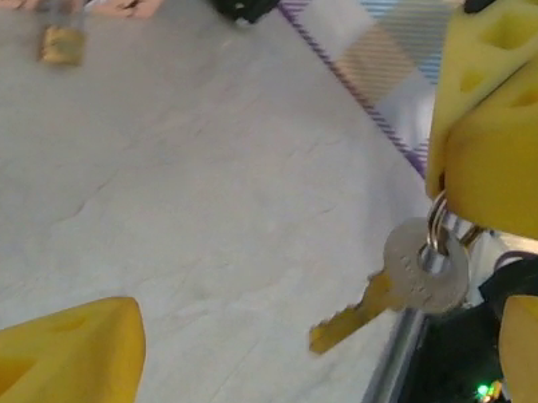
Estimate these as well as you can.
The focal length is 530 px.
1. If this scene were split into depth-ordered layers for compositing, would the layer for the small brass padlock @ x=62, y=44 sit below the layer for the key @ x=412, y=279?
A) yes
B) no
A)
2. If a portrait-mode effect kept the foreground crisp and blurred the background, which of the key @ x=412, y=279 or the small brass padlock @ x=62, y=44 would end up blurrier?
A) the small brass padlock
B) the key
A)
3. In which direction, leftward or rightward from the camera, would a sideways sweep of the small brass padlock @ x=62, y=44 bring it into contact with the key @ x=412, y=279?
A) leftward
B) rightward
B)
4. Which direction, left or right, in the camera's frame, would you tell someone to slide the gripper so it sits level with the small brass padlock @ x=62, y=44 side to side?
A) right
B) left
B)
